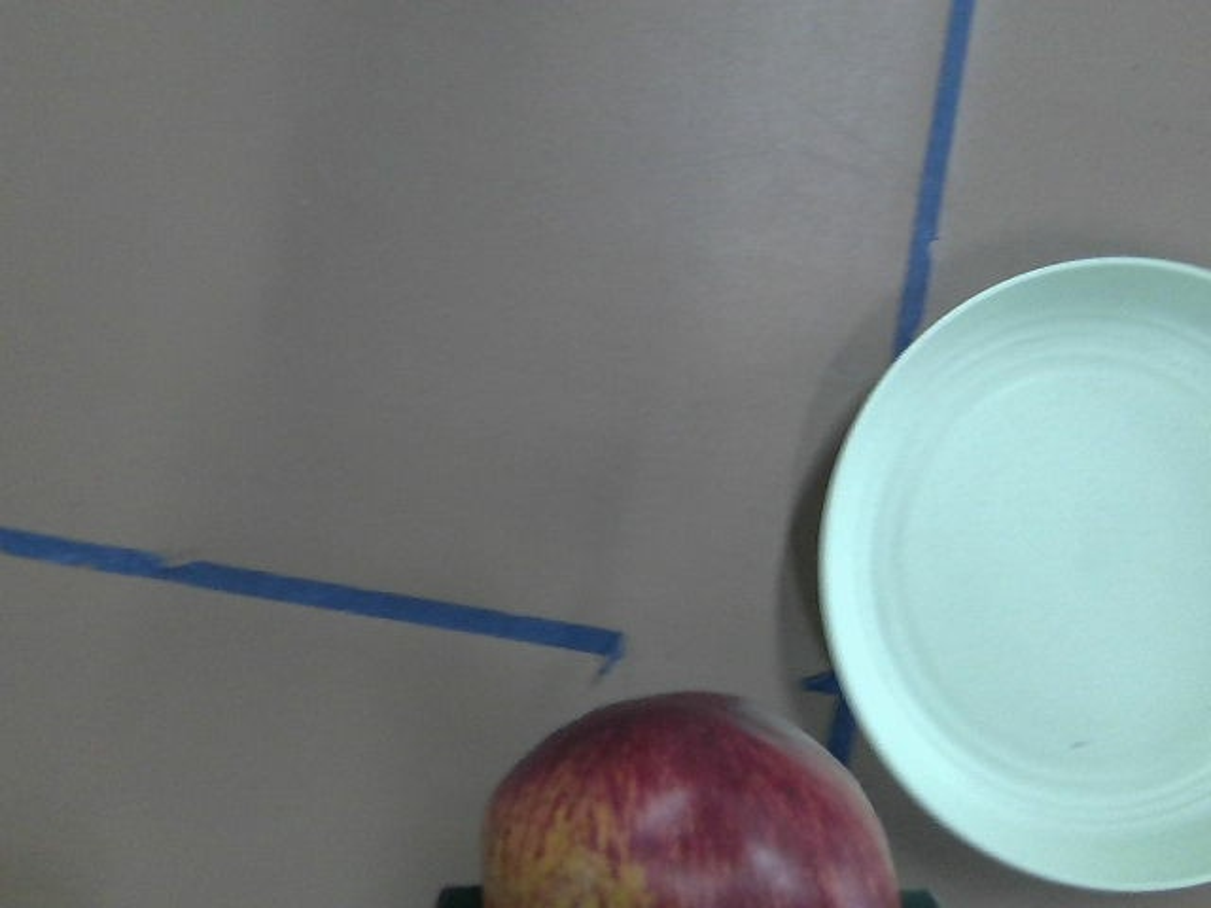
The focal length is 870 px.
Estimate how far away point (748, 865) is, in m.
0.140
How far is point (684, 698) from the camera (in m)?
0.170
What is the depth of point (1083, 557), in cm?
34.2
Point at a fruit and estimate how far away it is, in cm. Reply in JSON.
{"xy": [691, 804], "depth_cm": 14.6}
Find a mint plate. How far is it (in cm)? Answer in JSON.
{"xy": [1032, 570], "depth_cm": 34.1}
